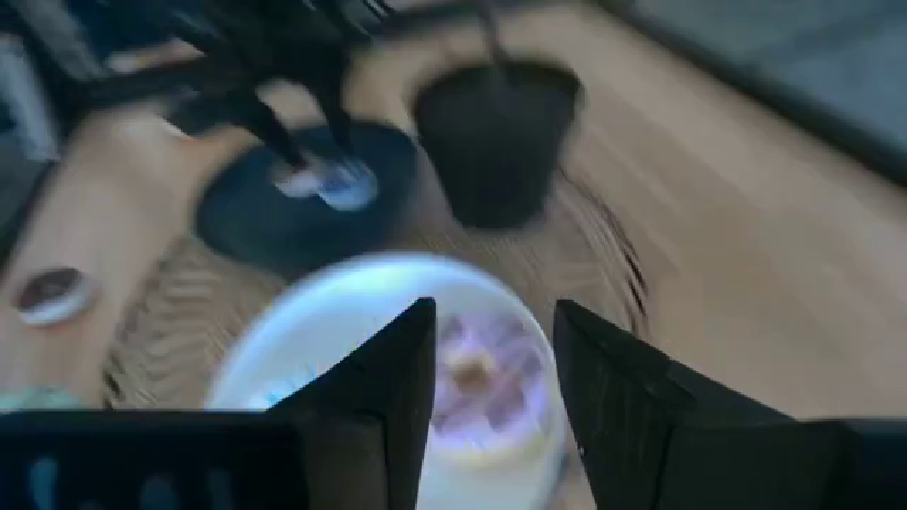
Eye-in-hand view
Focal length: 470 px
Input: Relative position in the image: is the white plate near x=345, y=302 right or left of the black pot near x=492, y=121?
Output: left
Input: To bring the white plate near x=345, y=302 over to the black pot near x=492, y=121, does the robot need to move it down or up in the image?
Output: up
